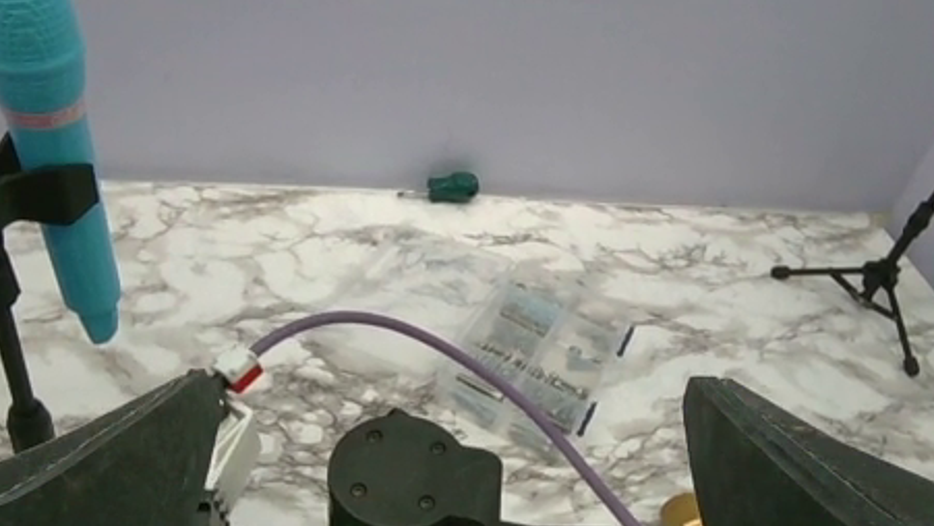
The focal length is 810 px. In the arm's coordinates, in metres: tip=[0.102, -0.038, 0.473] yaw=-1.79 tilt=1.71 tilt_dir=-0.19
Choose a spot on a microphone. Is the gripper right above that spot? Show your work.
Microphone: at (21, 25)
Where the gripper would land: below the image
Gap right in the image ≈ -0.181 m
Gap up in the image ≈ 0.227 m
Image right, in the arm's axes = (cos(yaw), sin(yaw)) = (cos(-1.79), sin(-1.79)) = (-0.217, -0.976)
Image up, in the arm's axes = (-sin(yaw), cos(yaw)) = (0.976, -0.217)
Move = gap right × image right + gap up × image up = -0.181 × (-0.217, -0.976) + 0.227 × (0.976, -0.217) = (0.261, 0.127) m
Goal = tip + move = (0.102, -0.038) + (0.261, 0.127) = (0.363, 0.089) m
Distance to move = √(0.261² + 0.127²) = 0.290 m
Lined up (within 0.02 m)? 0.290 ≥ 0.02, so no
